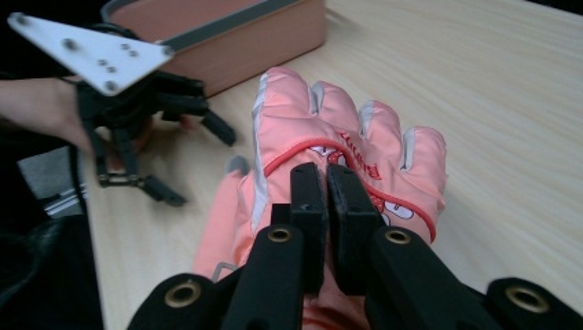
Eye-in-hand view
Which is nearest the camera out of the spot at x=472, y=167 and the spot at x=521, y=54? The spot at x=472, y=167.
how far away is the spot at x=382, y=70 from the camera in this shot
(in cm) Approximately 36.1 centimeters.
Is the spot at x=190, y=143 more in the foreground than the spot at x=123, y=114? No.
What's the distance to the spot at x=543, y=66 from the camera position in cm? Approximately 31.9 centimeters.
distance camera the spot at x=180, y=69
(in cm) Approximately 32.9 centimeters.
